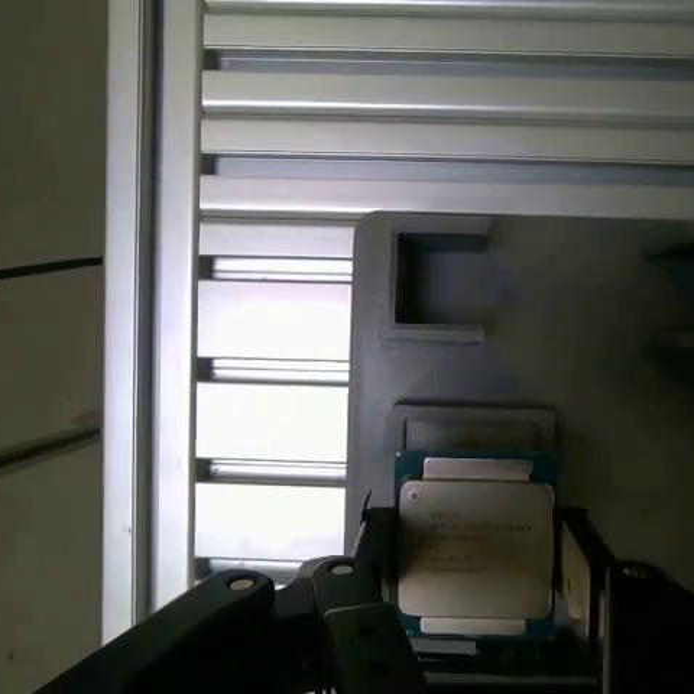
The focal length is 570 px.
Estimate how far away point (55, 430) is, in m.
1.04
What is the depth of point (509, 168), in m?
0.22
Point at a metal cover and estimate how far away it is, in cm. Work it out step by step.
Position in the image: (476, 541)
Edge pixels: (400, 548), (553, 551)
Apparent size = sqrt((553 - 400)**2 + (551 - 548)**2) = 153 px
Physical size ~ 4.1 cm
Distance = focal length * physical size / apparent size = 570 * 4.1 / 153 = 15.3 cm
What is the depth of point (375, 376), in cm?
21.3
